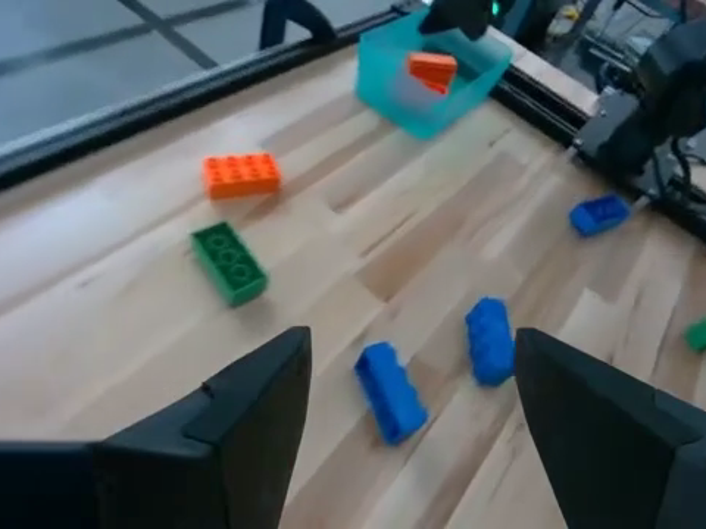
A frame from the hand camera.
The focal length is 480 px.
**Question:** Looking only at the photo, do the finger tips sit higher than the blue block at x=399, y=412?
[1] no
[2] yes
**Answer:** 2

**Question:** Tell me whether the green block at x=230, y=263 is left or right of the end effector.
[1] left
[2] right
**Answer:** 1

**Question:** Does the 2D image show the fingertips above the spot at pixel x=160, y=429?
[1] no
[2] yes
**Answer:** 2

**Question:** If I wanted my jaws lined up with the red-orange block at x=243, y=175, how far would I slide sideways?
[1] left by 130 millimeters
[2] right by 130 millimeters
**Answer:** 1

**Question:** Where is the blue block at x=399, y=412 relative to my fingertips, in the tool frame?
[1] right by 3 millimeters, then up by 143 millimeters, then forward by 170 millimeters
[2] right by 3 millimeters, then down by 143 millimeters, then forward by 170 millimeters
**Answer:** 2

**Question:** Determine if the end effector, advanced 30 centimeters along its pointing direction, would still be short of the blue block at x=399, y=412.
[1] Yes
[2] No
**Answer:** 2

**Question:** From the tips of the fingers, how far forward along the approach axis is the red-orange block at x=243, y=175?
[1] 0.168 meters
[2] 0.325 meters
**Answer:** 2

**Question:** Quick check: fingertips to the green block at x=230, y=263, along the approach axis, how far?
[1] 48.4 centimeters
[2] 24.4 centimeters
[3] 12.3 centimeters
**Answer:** 2

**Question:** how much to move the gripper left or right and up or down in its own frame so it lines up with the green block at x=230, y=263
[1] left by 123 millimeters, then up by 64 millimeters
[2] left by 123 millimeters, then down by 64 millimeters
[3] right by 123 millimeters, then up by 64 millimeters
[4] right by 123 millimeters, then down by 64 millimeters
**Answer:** 2

